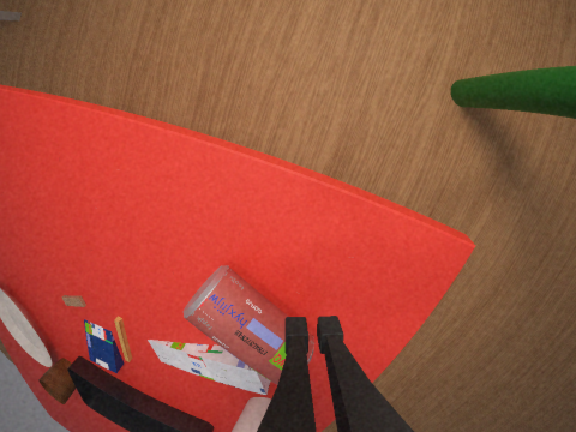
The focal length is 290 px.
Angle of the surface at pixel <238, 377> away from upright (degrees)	78 degrees
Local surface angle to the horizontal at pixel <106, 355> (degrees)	18 degrees
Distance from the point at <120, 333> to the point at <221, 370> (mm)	175 mm
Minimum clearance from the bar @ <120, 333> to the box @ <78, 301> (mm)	70 mm
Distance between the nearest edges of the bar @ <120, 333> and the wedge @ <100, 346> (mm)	20 mm
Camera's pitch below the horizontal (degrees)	67 degrees
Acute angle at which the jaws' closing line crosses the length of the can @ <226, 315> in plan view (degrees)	42 degrees
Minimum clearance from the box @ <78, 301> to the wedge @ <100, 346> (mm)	32 mm
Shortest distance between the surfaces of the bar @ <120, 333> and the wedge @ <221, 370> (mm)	42 mm
